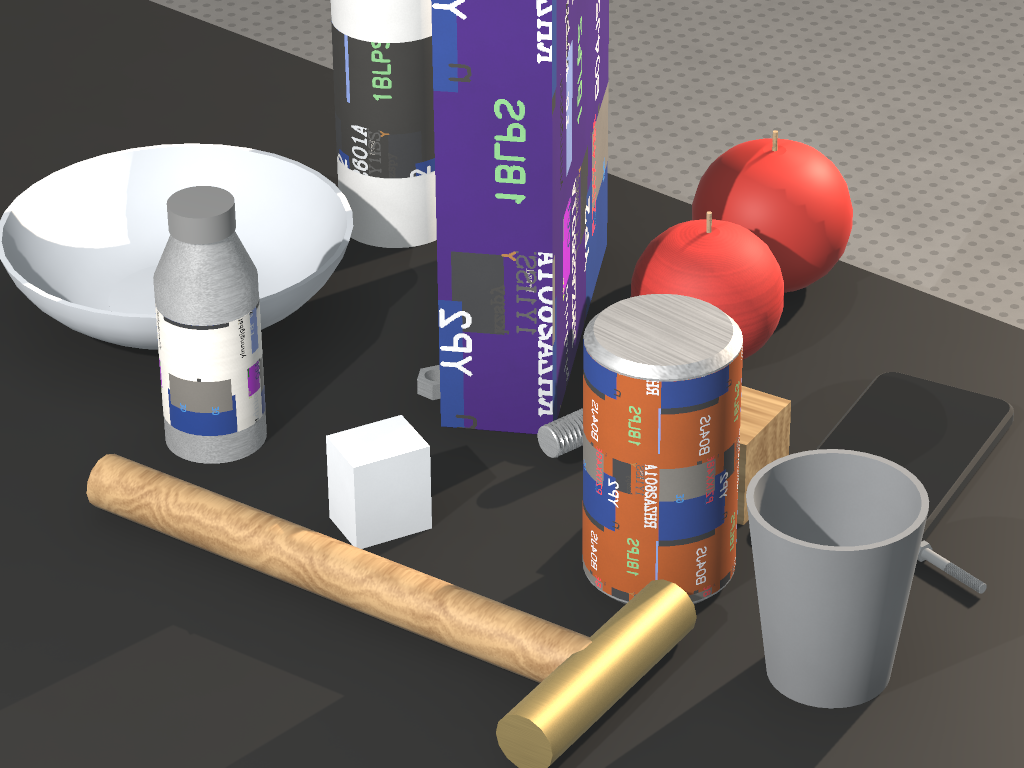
sensor-to-hammer located at (x=421, y=605) distance (m)	1.37
sensor-to-pixel (x=514, y=321) distance (m)	1.49
sensor-to-bolt located at (x=950, y=568) distance (m)	1.41
sensor-to-can located at (x=661, y=445) distance (m)	1.35
sensor-to-cup located at (x=833, y=589) distance (m)	1.30
